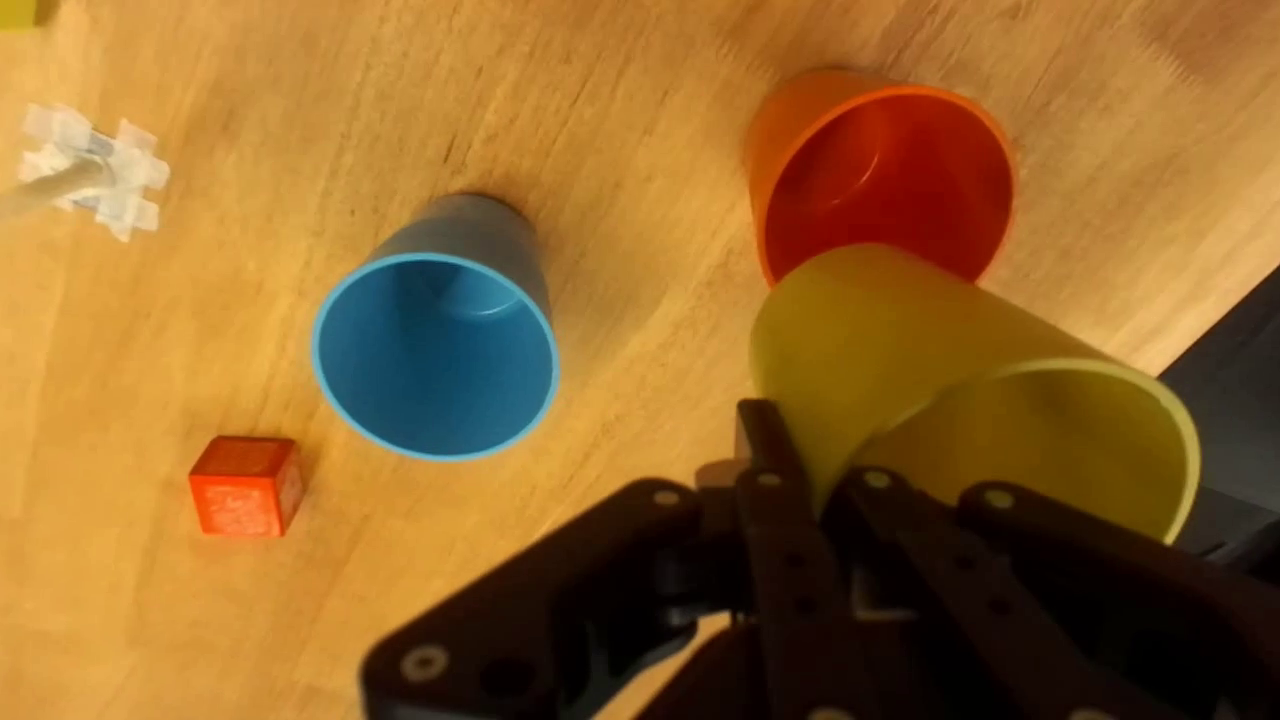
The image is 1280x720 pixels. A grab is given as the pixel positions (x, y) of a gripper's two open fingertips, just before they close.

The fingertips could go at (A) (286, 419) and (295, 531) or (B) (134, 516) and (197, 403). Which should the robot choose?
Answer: A

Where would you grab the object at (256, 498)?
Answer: [[166, 448], [338, 479]]

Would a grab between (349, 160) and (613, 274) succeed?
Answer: No

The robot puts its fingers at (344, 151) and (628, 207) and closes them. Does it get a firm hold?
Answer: No

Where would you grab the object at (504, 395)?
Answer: [[321, 276], [574, 361]]

